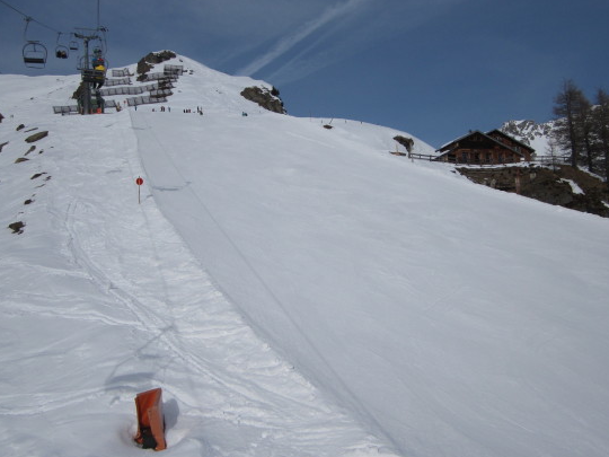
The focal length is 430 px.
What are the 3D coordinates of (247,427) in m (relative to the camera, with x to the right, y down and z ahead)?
(-0.67, 2.33, 5.12)

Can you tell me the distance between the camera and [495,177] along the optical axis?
119 feet

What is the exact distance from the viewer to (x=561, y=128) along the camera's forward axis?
158ft

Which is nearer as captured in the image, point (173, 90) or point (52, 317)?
point (52, 317)

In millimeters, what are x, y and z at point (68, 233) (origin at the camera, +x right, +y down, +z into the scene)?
(-6717, 125, 12450)

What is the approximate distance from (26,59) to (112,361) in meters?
20.1

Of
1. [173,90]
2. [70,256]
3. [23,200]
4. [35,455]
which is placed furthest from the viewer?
[173,90]

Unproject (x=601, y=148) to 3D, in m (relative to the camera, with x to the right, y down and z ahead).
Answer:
(32.33, -8.71, 45.60)

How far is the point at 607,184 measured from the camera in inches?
1645

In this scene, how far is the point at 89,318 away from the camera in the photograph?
7758mm

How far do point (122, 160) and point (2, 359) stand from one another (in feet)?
51.7

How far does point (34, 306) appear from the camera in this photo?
27.4 feet

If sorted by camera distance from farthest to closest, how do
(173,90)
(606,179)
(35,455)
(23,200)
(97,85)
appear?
(173,90)
(97,85)
(606,179)
(23,200)
(35,455)

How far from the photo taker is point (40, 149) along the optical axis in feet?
76.3

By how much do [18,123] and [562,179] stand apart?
42.1 meters

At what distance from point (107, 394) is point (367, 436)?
3.27 meters

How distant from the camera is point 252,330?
7308 millimetres

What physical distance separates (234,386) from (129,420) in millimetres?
1366

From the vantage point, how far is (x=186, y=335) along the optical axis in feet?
23.7

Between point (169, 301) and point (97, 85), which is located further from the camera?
point (97, 85)

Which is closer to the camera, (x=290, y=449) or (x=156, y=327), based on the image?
(x=290, y=449)

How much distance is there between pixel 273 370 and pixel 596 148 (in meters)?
52.2

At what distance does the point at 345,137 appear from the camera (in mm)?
33639
